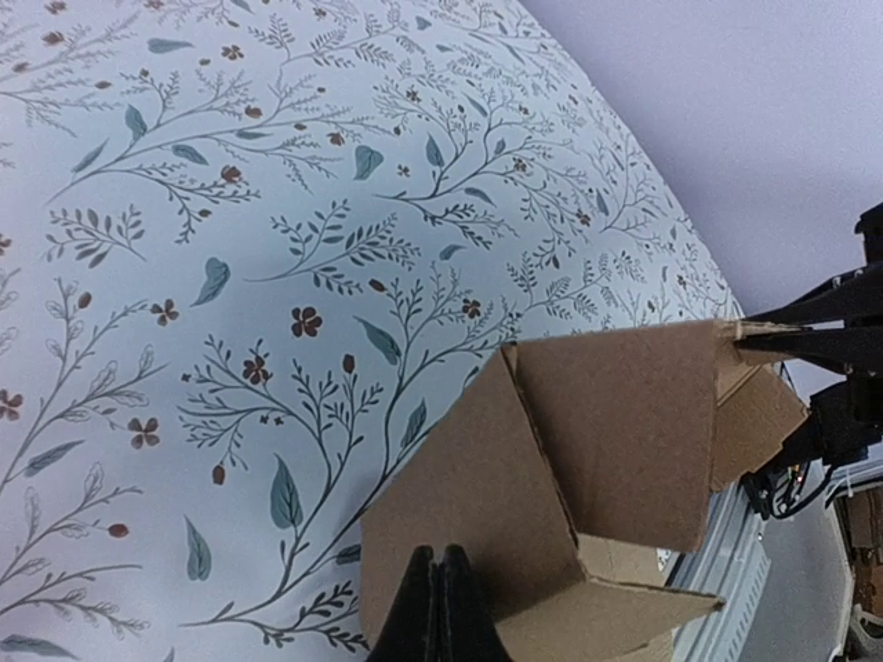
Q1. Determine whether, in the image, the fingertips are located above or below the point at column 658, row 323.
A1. below

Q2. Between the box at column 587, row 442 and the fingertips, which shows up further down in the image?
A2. the fingertips

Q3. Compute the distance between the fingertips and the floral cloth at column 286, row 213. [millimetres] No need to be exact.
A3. about 203 mm

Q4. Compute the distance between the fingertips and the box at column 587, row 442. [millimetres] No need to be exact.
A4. about 43 mm

